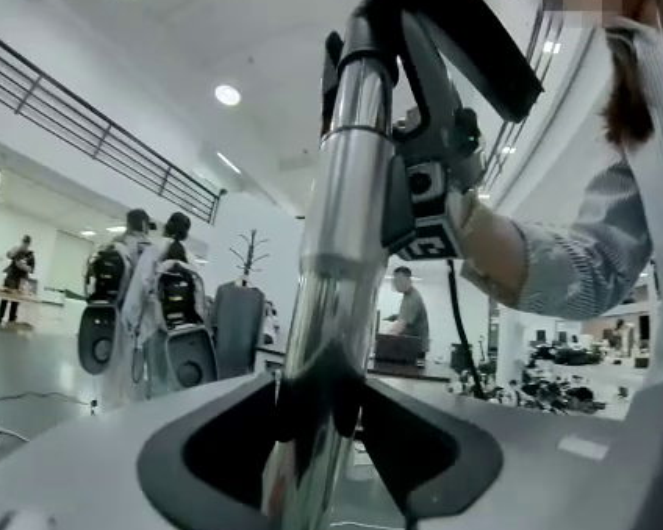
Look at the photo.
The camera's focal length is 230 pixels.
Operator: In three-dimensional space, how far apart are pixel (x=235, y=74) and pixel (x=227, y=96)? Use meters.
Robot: 0.52
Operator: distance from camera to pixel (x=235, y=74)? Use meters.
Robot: 3.97
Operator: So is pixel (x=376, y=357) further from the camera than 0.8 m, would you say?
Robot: Yes.
